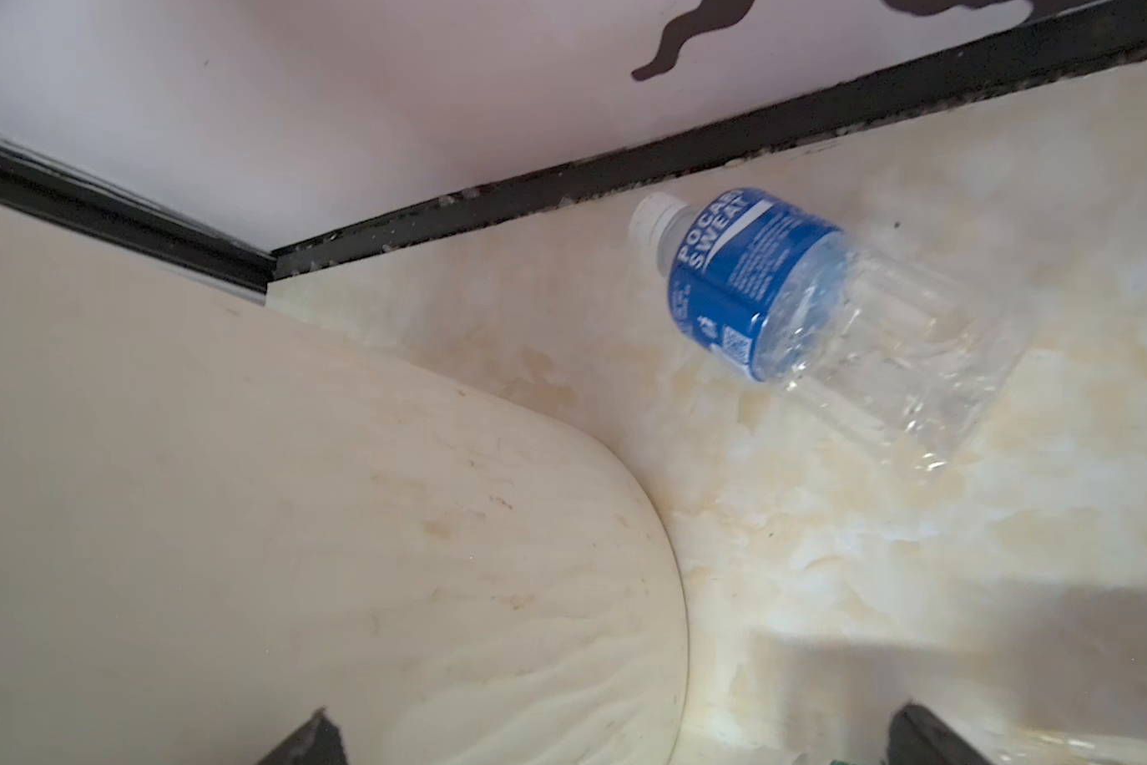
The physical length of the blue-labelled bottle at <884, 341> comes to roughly 0.162 meters.
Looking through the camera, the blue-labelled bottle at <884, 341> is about 0.237 meters away.
